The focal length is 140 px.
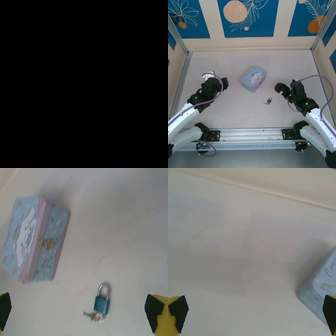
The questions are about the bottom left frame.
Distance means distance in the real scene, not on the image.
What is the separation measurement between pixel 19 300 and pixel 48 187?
1.095ft

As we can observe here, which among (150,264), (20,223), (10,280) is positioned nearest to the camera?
(150,264)

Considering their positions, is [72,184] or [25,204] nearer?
[25,204]

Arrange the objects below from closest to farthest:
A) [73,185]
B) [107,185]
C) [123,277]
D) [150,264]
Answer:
[150,264] < [123,277] < [107,185] < [73,185]

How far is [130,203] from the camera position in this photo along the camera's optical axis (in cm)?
23.5

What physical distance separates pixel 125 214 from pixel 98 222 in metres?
0.05

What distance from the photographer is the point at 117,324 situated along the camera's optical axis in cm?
22.1

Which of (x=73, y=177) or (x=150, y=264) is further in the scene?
(x=73, y=177)

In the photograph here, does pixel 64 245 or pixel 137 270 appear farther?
pixel 64 245

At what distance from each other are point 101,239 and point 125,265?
0.07m

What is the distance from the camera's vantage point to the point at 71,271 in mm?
289

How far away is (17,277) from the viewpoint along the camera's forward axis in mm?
272

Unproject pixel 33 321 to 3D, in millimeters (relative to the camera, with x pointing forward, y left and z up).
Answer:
(340, 130, -178)

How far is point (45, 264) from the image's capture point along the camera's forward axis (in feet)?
0.93

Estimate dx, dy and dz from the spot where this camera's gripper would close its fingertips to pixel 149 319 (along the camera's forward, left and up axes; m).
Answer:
(-0.002, -0.047, -0.011)

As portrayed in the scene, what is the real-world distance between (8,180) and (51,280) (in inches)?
19.16

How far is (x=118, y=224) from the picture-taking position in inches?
9.55

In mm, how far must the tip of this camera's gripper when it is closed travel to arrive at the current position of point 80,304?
184

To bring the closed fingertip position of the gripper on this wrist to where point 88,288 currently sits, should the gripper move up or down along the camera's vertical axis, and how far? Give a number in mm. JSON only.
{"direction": "down", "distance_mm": 35}

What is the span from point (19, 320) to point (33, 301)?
0.287 ft

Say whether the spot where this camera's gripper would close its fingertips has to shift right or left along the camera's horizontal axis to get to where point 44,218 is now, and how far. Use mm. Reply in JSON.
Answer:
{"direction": "left", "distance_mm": 71}

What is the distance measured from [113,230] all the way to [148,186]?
0.281ft

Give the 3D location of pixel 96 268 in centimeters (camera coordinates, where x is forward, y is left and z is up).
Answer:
(25.6, -2.3, -3.1)

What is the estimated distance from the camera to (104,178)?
272mm

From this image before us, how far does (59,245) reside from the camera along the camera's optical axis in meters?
0.30

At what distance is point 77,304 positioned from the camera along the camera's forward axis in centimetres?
26.9

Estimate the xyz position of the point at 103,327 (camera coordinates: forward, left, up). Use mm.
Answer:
(234, -32, -127)
